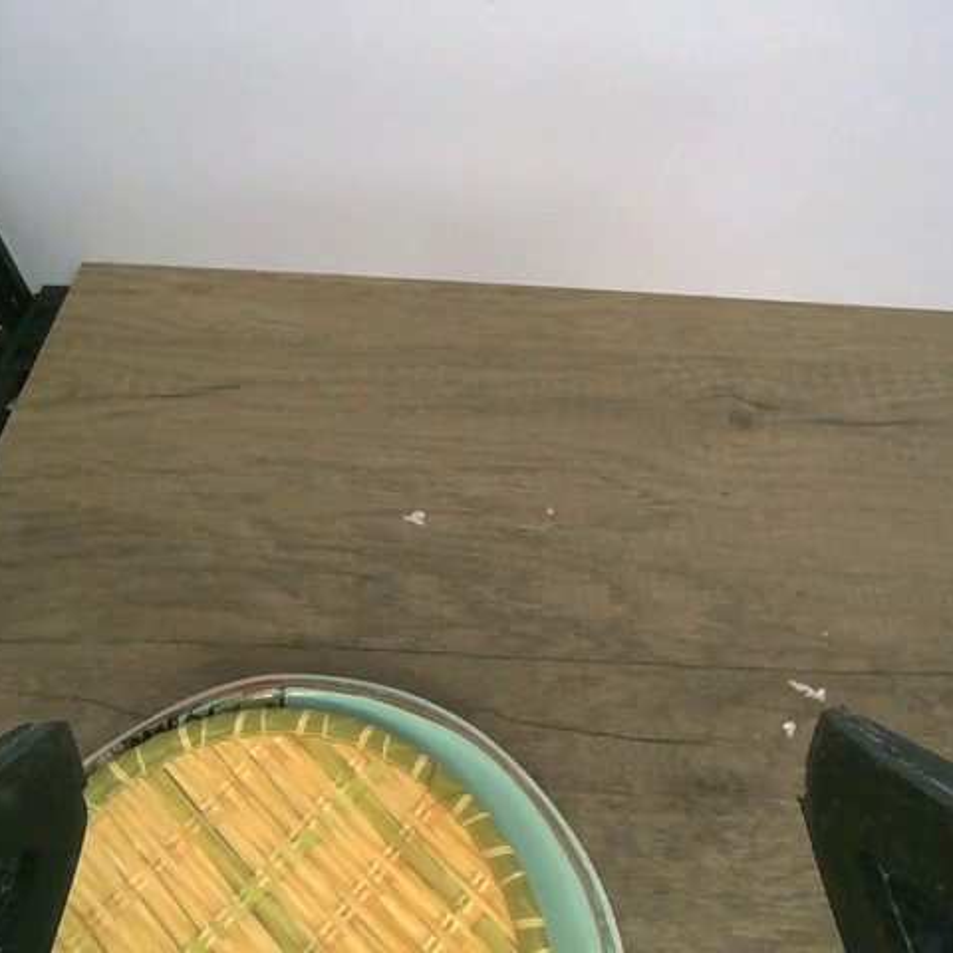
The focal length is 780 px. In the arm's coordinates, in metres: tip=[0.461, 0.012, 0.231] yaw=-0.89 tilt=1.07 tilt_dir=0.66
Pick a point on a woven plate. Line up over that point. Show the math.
Woven plate: at (261, 828)
Going straight down, the gripper lands at: (429, 936)
Error right in the image ~ -0.055 m
Error up in the image ~ 0.032 m
Image right, in the arm's axes = (cos(yaw), sin(yaw)) = (cos(-0.89), sin(-0.89)) = (0.629, -0.777)
Image up, in the arm's axes = (-sin(yaw), cos(yaw)) = (0.777, 0.629)
Move = error right * image right + error up * image up = -0.055 * (0.629, -0.777) + 0.032 * (0.777, 0.629) = (-0.010, 0.063) m
New position = tip + move = (0.461, 0.012) + (-0.010, 0.063) = (0.451, 0.075) m
Distance to move = sqrt((-0.010)**2 + 0.063**2) = 0.064 m
Already lined up (within 0.02 m)? 0.064 >= 0.02, so no
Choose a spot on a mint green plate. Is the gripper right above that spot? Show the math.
Mint green plate: at (564, 882)
Going straight down, the gripper lands at: (429, 936)
Error right in the image ~ 0.043 m
Error up in the image ~ 0.014 m
Image right, in the arm's axes = (cos(yaw), sin(yaw)) = (cos(-0.89), sin(-0.89)) = (0.629, -0.777)
Image up, in the arm's axes = (-sin(yaw), cos(yaw)) = (0.777, 0.629)
Move = error right * image right + error up * image up = 0.043 * (0.629, -0.777) + 0.014 * (0.777, 0.629) = (0.038, -0.025) m
New position = tip + move = (0.461, 0.012) + (0.038, -0.025) = (0.499, -0.013) m
Distance to move = sqrt(0.038**2 + (-0.025)**2) = 0.045 m
Lined up (within 0.02 m)? 0.045 >= 0.02, so no
